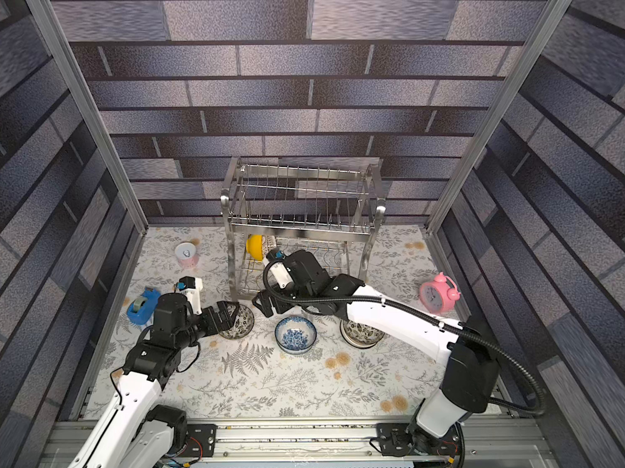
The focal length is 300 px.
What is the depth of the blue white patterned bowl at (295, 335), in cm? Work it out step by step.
Real span ≈ 12.0 cm
Opposite edges: (274, 335), (316, 335)
Apparent span = 316 − 274 = 42 px
Depth = focal length × real span ÷ apparent span = 300 × 12.0 ÷ 42 = 85.7 cm
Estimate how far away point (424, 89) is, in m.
0.88
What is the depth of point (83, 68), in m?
0.82
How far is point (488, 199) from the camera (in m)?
0.95
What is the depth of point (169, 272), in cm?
109.4
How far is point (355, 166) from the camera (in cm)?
107.1
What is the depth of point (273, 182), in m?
1.14
